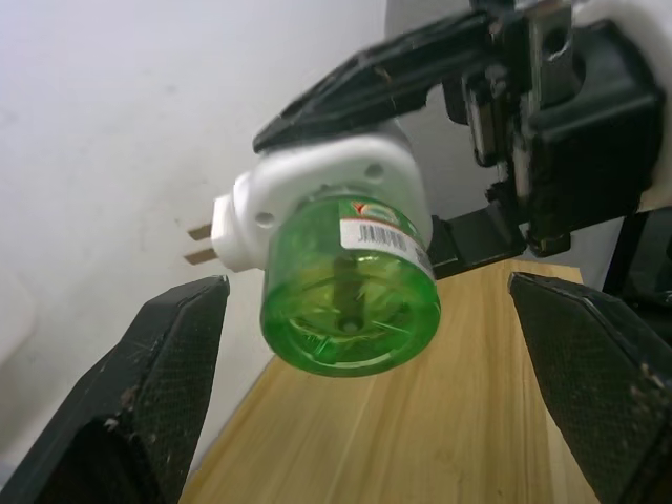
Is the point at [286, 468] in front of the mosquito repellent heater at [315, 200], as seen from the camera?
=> no
